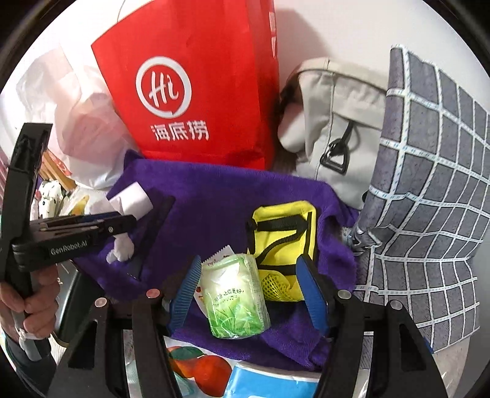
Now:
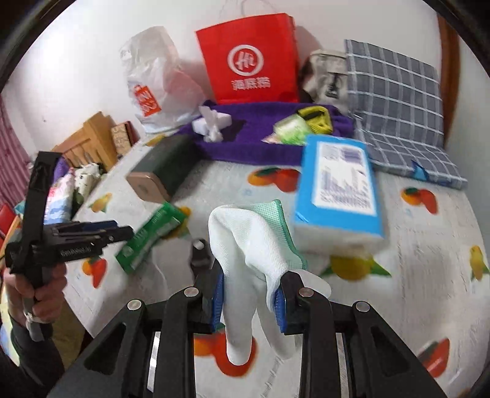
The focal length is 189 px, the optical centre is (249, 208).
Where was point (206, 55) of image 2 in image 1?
[108, 82]
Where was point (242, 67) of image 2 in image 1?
[159, 102]
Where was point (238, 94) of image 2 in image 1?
[163, 146]
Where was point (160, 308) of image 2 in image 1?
on the gripper
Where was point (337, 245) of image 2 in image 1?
out of view
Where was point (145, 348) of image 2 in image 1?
on the gripper
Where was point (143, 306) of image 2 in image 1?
on the gripper
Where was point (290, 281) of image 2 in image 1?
on the gripper
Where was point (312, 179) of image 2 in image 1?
out of view
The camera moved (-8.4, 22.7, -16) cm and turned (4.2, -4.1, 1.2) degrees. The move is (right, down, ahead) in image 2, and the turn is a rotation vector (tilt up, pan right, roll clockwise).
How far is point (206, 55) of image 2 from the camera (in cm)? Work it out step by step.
Match in image 1: (108, 82)
Lens distortion: too large to triangulate
Estimated depth ≈ 35.7 cm
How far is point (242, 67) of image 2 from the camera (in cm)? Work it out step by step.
Match in image 1: (159, 102)
Lens distortion: too large to triangulate
Estimated depth ≈ 36.6 cm
